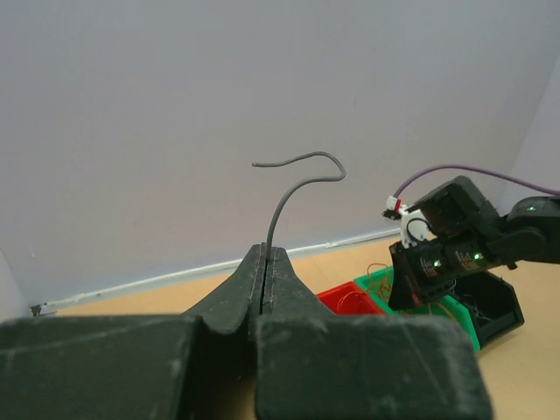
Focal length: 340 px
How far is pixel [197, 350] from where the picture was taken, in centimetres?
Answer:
4.0 centimetres
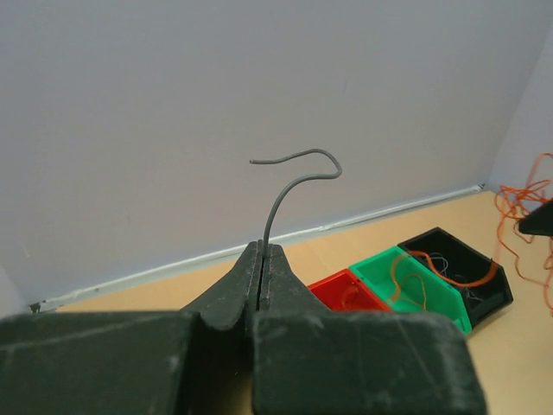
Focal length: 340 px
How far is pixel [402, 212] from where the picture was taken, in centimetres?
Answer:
88.0 centimetres
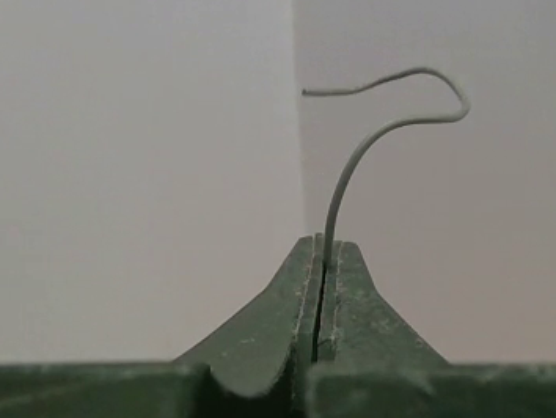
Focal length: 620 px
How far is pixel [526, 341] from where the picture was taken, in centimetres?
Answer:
69.1 centimetres
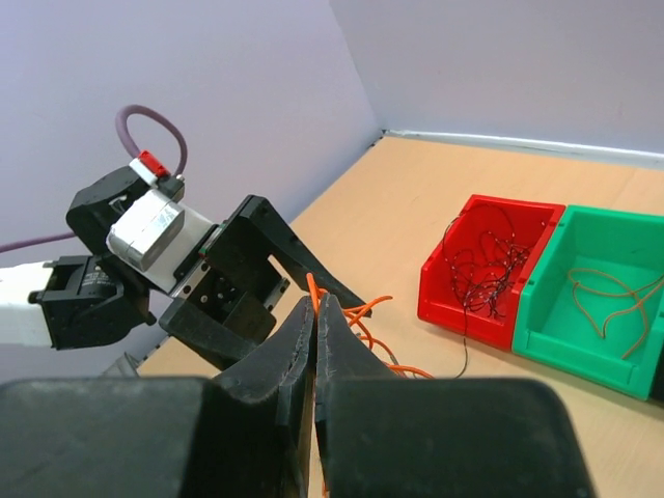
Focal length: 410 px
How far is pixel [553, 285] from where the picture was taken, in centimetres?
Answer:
46.0 centimetres
